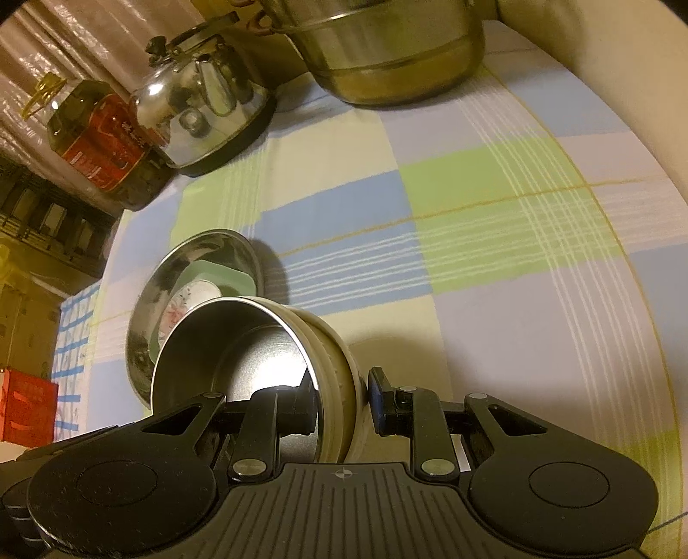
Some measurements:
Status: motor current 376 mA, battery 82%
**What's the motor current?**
The motor current is 376 mA.

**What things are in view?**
A kettle, a bottle of dark liquid, a large metal pot, some nested bowls and dishes, a red basket and a black gripper are in view.

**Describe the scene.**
A black gripper is at a metal bowl or pot on a table with a pastel checked cloth. More dishes sit just behind it, and a kettle, a bottle and a large metal pot stand toward the back. A shiny curtain and a red basket can be seen off to the left.

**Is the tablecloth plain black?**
No, it's a pastel check.

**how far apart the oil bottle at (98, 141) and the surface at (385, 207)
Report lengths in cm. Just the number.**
50.7

